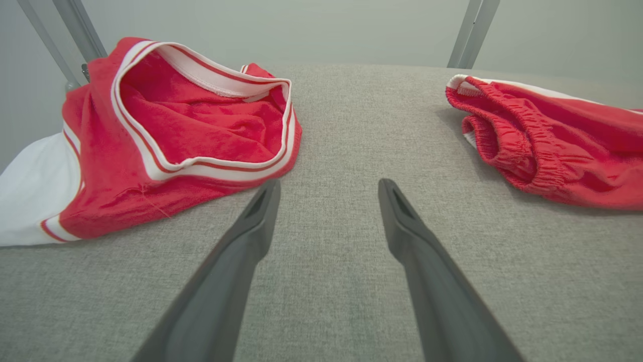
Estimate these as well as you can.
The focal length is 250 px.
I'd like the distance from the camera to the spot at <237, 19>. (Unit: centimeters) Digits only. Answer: 61.1
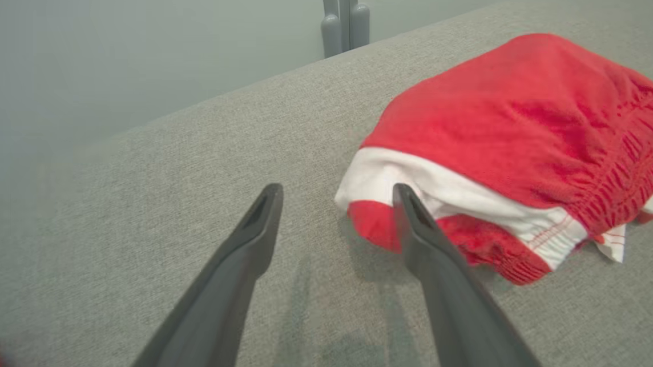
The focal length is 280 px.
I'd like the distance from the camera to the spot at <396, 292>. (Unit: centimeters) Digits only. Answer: 16.4
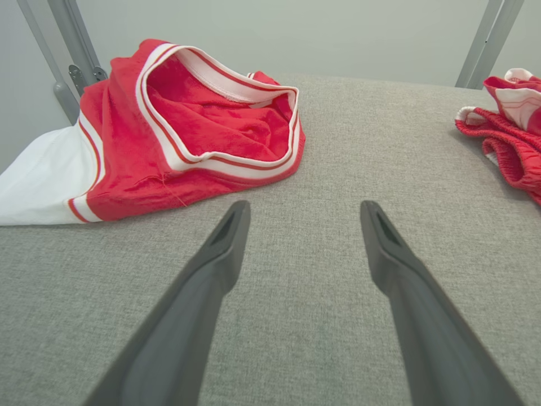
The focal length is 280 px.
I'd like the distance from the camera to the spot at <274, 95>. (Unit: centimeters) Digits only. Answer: 25.5
